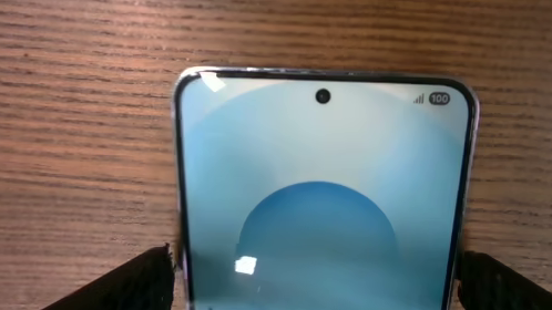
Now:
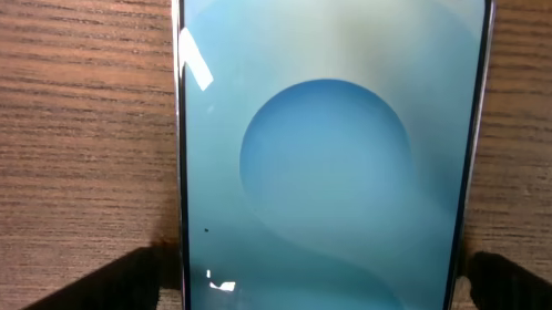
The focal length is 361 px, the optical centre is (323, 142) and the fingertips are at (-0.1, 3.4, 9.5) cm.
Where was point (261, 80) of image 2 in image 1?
[254, 182]
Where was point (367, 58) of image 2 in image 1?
[354, 162]
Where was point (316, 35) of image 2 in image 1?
[305, 142]
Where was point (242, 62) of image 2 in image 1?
[236, 166]
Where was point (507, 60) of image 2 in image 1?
[490, 151]
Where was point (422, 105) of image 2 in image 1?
[408, 208]
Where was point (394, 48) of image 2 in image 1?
[379, 153]
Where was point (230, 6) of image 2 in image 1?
[223, 117]
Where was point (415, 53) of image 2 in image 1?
[400, 158]
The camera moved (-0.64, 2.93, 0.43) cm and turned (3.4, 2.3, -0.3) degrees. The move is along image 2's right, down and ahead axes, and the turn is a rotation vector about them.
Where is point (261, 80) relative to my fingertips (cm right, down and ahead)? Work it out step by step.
Match in image 1: (254, 182)
Lens distortion: small
Corrected for the turn = (254, 182) rotated by (-3.4, -2.3, 0.3) degrees = (238, 204)
Shift in y = 204 - 80 = 124 px
Pixels from centre = 204 - 142 = 62 px
Depth = (focal length × move down - pixels from centre × move ahead) / shift = (361 × 2.93 - 62 × 0.43) / 124 = (1057.73 - 26.66) / 124 = 1031.07 / 124 = 8.3 cm
Right of the camera = (x - centre x) × depth / focal length = (261 - 323) × 8.3 / 361 = -1.4 cm
Down from the camera = (y - centre y) × depth / focal length = (80 - 142) × 8.3 / 361 = -1.4 cm
From the fingertips = (right, down, depth) - fingertips = (-1.4, -1.4, 8.3) - (-0.1, 3.4, 9.5) = (-1.3, -4.8, -1.2) cm
Would the fingertips close on that exact spot? no
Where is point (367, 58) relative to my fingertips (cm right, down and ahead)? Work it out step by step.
Match in image 1: (354, 162)
Lens distortion: small
Corrected for the turn = (354, 162) rotated by (-3.4, -2.3, 0.3) degrees = (339, 184)
Shift in y = 184 - 58 = 126 px
Pixels from centre = 184 - 142 = 42 px
Depth = (focal length × move down - pixels from centre × move ahead) / shift = (361 × 2.93 - 42 × 0.43) / 126 = (1057.73 - 18.06) / 126 = 1039.67 / 126 = 8.3 cm
Right of the camera = (x - centre x) × depth / focal length = (367 - 323) × 8.3 / 361 = 1.0 cm
Down from the camera = (y - centre y) × depth / focal length = (58 - 142) × 8.3 / 361 = -1.9 cm
From the fingertips = (right, down, depth) - fingertips = (1.0, -1.9, 8.3) - (-0.1, 3.4, 9.5) = (1.1, -5.3, -1.2) cm
Would the fingertips close on that exact spot? no
